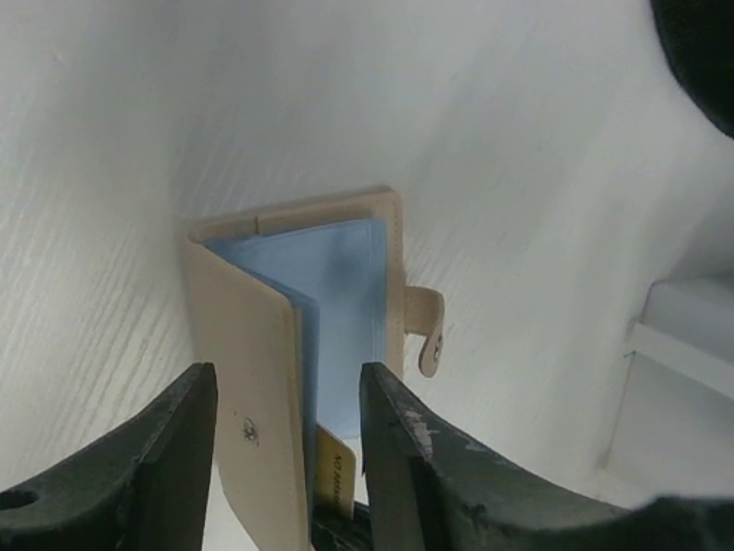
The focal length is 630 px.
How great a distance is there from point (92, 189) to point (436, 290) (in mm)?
143

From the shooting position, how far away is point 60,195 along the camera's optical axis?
18.5cm

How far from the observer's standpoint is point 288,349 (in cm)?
15.6

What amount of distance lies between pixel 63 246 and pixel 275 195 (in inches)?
2.88

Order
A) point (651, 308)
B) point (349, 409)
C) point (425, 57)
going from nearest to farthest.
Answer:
point (425, 57) → point (349, 409) → point (651, 308)

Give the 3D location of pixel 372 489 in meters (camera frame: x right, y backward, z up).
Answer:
(0.001, -0.121, -0.041)

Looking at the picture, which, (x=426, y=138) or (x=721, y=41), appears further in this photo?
(x=721, y=41)

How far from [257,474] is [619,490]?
0.815 feet

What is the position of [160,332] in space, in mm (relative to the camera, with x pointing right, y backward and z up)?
(-73, -215, -20)

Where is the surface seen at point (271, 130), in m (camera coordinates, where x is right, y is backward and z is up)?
(-0.033, -0.212, 0.049)

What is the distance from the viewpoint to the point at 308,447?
6.72 inches

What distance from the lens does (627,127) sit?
291 mm

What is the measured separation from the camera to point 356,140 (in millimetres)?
229

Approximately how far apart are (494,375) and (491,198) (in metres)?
0.087

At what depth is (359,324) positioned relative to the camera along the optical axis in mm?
246

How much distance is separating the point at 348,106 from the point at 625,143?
139mm

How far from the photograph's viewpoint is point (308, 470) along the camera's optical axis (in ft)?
0.568

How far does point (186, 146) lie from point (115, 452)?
0.134 meters

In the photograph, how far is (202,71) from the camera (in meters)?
0.195

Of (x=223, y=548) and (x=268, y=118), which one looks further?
(x=223, y=548)

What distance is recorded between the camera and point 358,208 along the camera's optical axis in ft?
0.778

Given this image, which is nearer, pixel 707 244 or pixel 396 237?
pixel 396 237

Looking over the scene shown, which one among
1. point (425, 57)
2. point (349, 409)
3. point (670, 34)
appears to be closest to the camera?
point (425, 57)
